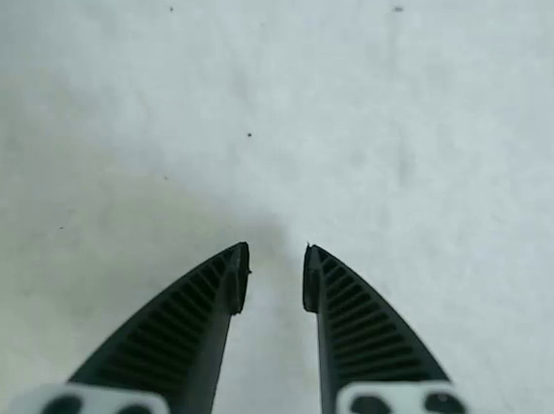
point (107, 57) distance to camera (mm) = 128
point (497, 86) depth (from camera) (mm) = 129
camera-to-point (435, 128) distance (mm) = 132
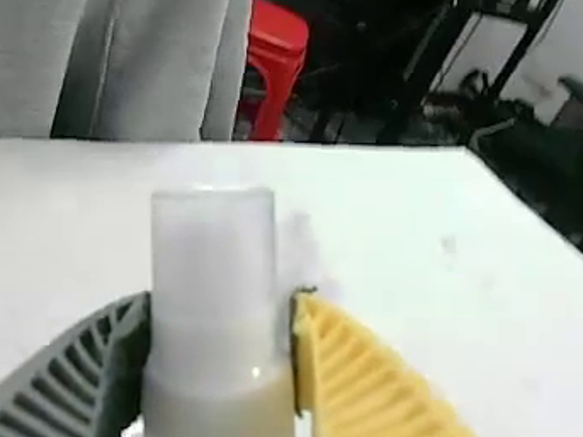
point (232, 432) distance to camera (mm) = 118
point (293, 153) depth (from camera) (mm) = 598
camera-to-point (48, 136) distance (mm) = 466
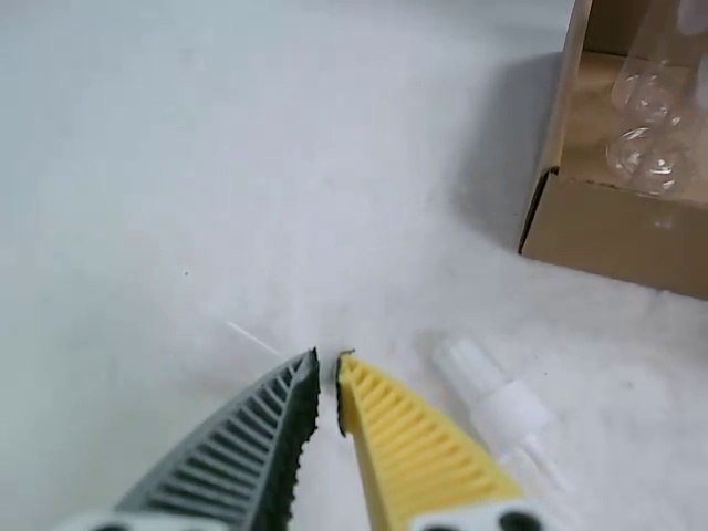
point (493, 481) distance to camera (mm) = 87
point (91, 21) depth (from camera) (mm) = 342
camera-to-point (62, 77) distance (mm) = 311
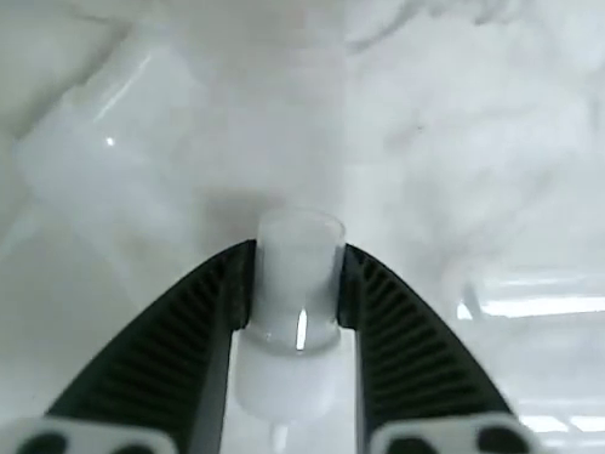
point (240, 100) distance to camera (mm) = 126
point (23, 270) depth (from camera) (mm) = 146
camera-to-point (51, 321) distance (mm) = 152
